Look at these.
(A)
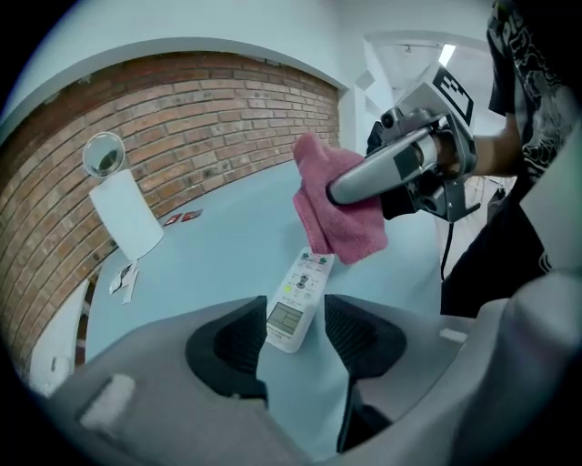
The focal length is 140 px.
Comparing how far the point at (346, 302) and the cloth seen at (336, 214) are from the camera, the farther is the cloth seen at (336, 214).
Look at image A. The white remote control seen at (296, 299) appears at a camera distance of 13.4 centimeters.
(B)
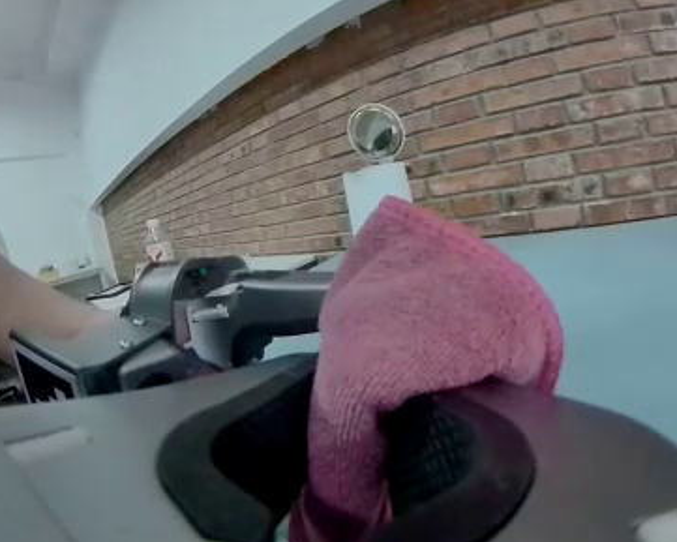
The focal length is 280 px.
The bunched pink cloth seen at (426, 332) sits 8.3 centimeters from the camera.
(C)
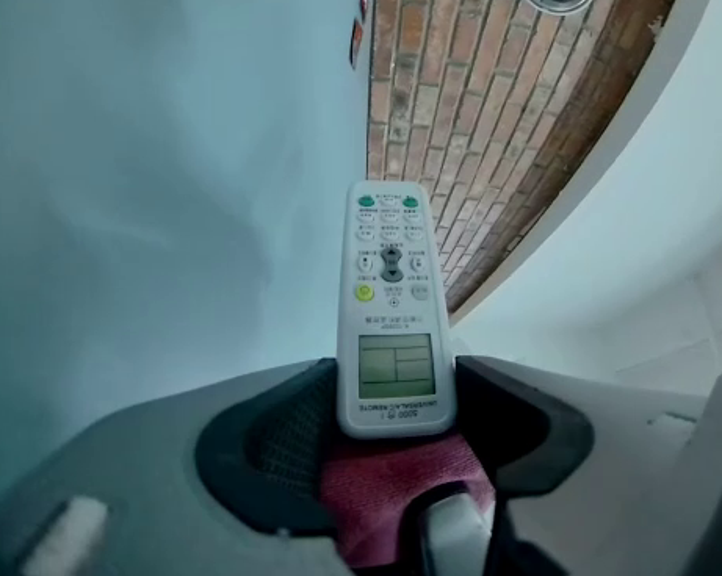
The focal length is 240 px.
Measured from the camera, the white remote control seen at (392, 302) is 9.8 centimeters away.
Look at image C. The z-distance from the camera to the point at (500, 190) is 65.7 centimeters.
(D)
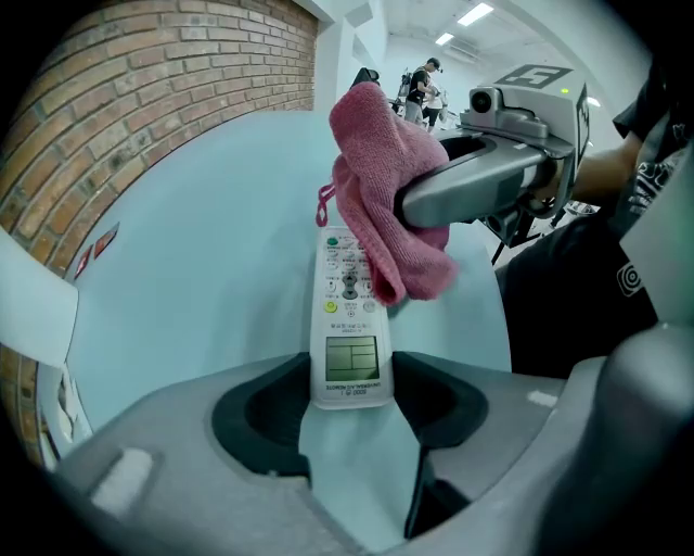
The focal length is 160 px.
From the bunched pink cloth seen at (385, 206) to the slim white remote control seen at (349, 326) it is 7.6 centimeters.
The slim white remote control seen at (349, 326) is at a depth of 9.4 centimeters.
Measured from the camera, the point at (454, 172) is 8.0 centimeters away.
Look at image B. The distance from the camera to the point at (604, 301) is 25.0 centimeters.
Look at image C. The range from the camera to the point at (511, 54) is 29.0 centimeters.
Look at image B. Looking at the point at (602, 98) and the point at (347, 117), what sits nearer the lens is the point at (602, 98).
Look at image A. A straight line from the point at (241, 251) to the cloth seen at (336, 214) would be 17.5 centimeters long.
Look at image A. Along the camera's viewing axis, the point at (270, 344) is 11.1 centimeters out.
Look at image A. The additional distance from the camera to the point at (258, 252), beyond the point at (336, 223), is 10.2 centimeters.
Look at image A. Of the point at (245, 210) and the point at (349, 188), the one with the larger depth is the point at (245, 210).
